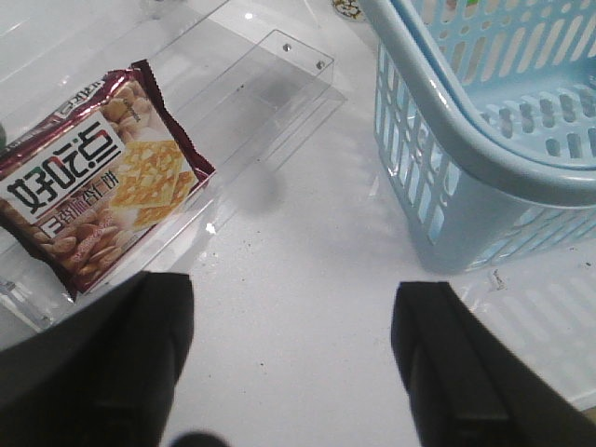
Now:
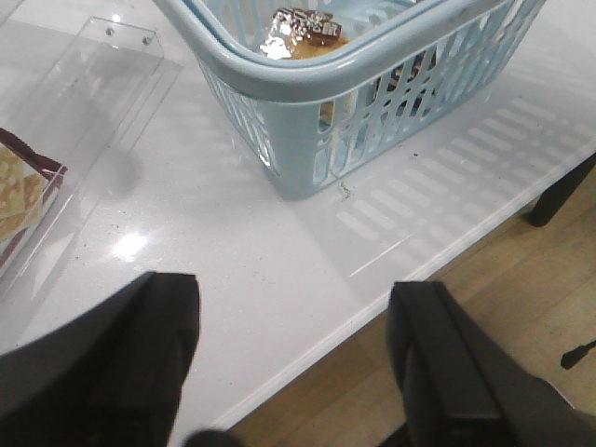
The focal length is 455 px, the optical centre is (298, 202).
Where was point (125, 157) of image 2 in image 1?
[270, 175]
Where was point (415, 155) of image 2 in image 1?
[588, 264]
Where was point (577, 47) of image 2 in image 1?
out of view
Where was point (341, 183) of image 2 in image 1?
[494, 271]
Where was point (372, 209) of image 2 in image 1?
[523, 312]
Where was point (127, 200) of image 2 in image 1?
[263, 220]
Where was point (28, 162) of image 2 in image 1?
[187, 159]
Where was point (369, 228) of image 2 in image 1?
[516, 332]
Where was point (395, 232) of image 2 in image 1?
[547, 347]
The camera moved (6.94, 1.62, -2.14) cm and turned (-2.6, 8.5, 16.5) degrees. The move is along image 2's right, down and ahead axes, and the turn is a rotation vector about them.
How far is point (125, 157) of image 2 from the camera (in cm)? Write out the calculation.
Match in image 1: (270, 175)
Lens distortion: small
With the camera's turn undone = (270, 175) rotated by (2.6, -8.5, -16.5) degrees = (192, 173)
Shift in x = 192 - 125 = 67 px
Pixels from centre = 192 - 298 = -106 px
Depth = (focal length * move right - pixels from centre * move ahead) / shift = (455 * 6.94 - (-106) * (-2.14)) / 67 = (3157.7 - 226.84) / 67 = 2930.86 / 67 = 43.7 cm
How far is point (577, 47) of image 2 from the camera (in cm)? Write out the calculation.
Match in image 1: out of view, so can't triangulate
Estimated depth: about 47.9 cm
